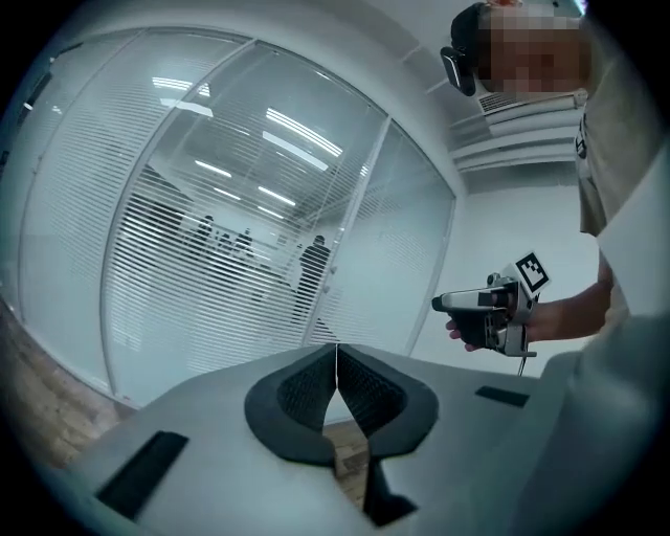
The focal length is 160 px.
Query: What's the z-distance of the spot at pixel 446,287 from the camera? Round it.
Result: 145 cm
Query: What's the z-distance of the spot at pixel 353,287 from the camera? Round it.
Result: 97 cm
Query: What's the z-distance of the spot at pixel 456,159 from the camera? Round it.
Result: 142 cm
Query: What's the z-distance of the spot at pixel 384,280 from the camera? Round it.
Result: 109 cm
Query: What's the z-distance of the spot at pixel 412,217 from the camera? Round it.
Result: 117 cm
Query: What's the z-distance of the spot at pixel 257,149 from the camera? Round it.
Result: 63 cm
